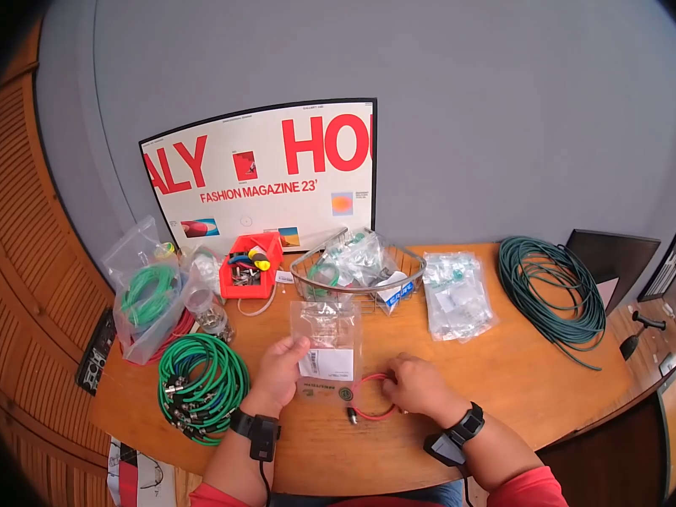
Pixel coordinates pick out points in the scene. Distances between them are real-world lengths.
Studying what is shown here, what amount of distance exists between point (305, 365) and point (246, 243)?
40.4 centimetres

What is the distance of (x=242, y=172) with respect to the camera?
567mm

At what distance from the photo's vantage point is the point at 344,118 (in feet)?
1.62

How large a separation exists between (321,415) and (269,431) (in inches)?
5.52

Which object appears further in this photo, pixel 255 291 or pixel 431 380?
pixel 255 291

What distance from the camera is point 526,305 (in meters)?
0.50

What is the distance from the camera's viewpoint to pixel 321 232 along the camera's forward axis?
0.68m

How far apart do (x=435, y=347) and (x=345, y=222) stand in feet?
1.22

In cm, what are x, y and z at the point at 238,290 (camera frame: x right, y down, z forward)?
(-23.2, 8.5, 56.5)

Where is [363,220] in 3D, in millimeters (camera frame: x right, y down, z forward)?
(64, -85, 657)

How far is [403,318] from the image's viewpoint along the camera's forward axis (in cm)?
53.8

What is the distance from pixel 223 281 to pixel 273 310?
0.453 feet

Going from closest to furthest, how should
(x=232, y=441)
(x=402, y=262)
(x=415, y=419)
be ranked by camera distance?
(x=232, y=441) < (x=415, y=419) < (x=402, y=262)

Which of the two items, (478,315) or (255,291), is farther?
(255,291)

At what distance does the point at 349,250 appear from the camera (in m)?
0.61

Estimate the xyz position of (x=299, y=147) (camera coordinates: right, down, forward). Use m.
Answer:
(-0.087, -0.232, 0.531)

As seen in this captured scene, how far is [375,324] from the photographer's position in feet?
1.75

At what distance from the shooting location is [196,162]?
53.7cm

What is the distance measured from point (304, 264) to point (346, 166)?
0.25m

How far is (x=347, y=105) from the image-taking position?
0.47 m

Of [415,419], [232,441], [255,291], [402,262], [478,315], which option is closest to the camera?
[232,441]

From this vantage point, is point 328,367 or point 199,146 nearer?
point 328,367

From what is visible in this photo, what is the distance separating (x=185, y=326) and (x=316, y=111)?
1.831 ft
